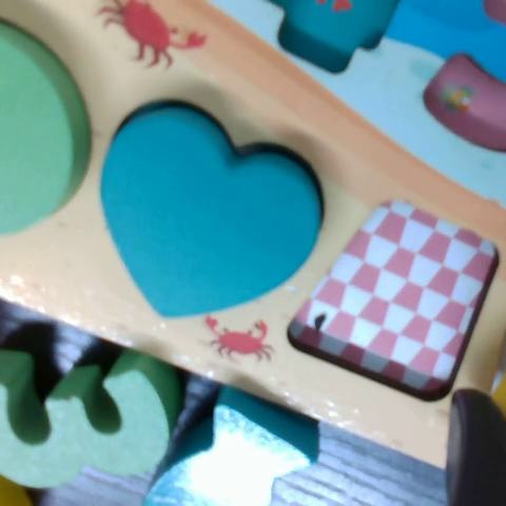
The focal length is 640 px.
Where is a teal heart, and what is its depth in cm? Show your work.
Position in the image: (206, 221)
Opposite edges: (102, 176), (300, 267)
Size in pixels = √((300 - 102)² + (267 - 176)²) = 218 px
Actual size ≈ 3.6 cm
Depth = focal length × actual size / size in pixels = 640 × 3.6 / 218 = 10.6 cm
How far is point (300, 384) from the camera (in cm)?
12.6
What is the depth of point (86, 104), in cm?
10.6
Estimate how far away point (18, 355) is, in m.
0.13
